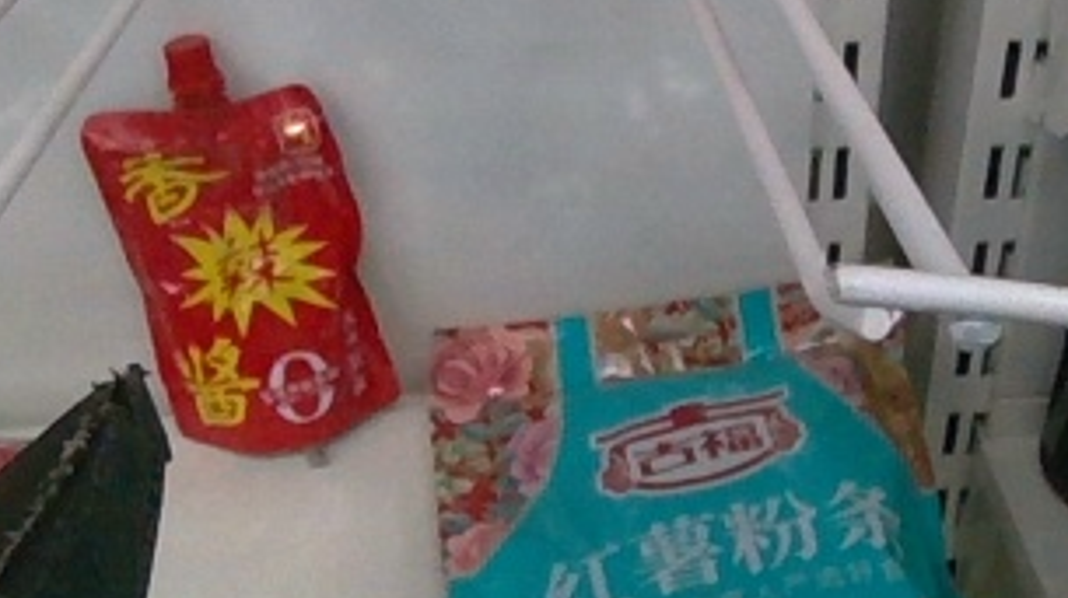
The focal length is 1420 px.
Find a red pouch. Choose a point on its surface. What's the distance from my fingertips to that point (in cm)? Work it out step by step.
Where the fingertips would meet: pixel (731, 445), depth ≈ 10.0 cm
Red pouch: pixel (229, 190), depth ≈ 52.8 cm
Ahead = object depth - fingertip depth = 52.8 - 10.0 = 42.8 cm
Right of the fingertips ≈ -15.1 cm
Down from the fingertips ≈ 0.1 cm
Total distance = √(ahead² + right² + down²) = √(42.8² + (-15.1)² + 0.1²) = 45.4 cm
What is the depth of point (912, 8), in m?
0.581
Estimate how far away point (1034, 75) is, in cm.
55.9
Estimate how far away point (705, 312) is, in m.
0.585
